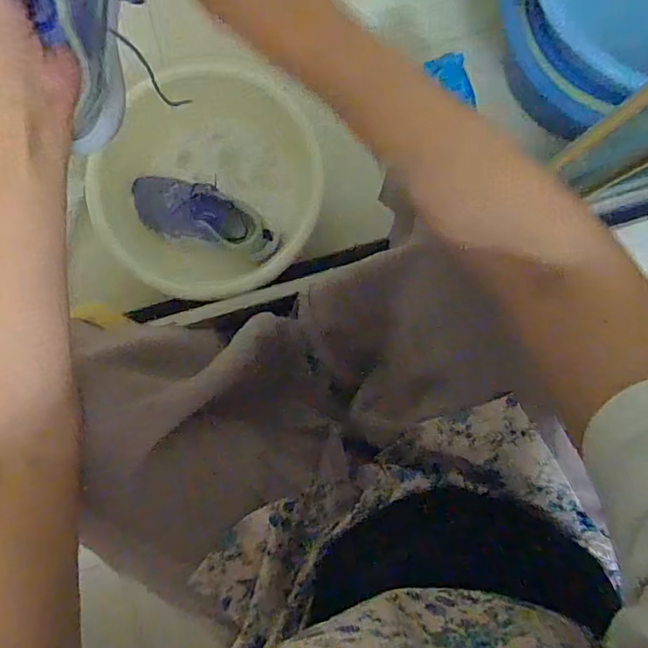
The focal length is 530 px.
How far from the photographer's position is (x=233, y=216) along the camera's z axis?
82.5 cm

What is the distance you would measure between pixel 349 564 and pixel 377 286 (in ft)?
0.998

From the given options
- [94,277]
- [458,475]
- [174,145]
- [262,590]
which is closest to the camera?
[262,590]

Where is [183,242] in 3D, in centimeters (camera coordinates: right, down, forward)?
(-21.7, -12.6, 81.9)

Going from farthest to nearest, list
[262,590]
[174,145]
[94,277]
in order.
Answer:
[174,145], [94,277], [262,590]

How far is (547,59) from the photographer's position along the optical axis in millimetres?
723

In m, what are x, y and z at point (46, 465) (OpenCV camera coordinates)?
(-0.163, 0.083, 0.311)

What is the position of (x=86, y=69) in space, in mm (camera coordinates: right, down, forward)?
(-152, -164, 340)

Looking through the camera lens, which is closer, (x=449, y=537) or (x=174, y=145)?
(x=449, y=537)

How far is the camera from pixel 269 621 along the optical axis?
16.70 inches

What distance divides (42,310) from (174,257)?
477 mm

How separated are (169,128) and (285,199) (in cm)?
21.5

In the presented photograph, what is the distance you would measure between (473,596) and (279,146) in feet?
2.325

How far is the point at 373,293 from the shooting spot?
63.4 centimetres

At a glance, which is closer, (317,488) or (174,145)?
(317,488)

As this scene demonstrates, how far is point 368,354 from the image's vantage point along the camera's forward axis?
639mm

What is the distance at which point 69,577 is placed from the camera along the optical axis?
29.9 cm

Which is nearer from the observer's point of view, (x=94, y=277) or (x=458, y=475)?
(x=458, y=475)

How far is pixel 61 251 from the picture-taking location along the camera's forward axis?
34.2 cm

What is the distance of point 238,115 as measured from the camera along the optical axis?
848 millimetres

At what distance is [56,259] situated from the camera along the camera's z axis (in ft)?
1.113

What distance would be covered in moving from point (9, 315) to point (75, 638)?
0.610 ft

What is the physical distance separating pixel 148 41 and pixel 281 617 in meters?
0.782
